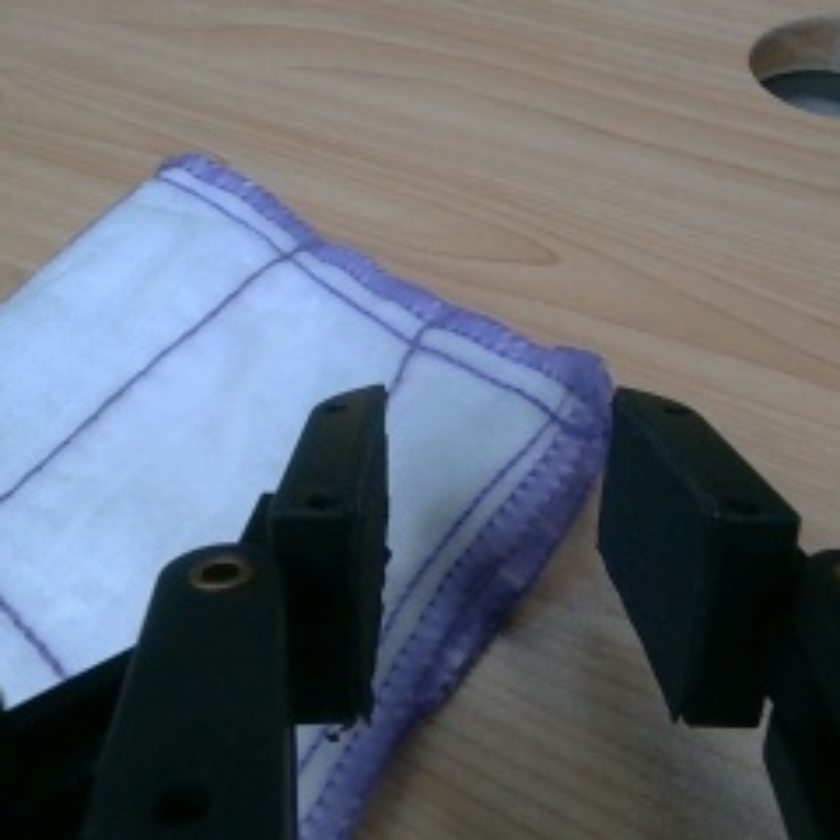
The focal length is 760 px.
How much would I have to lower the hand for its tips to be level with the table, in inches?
1.3 inches
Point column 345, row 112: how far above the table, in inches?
0.0 inches
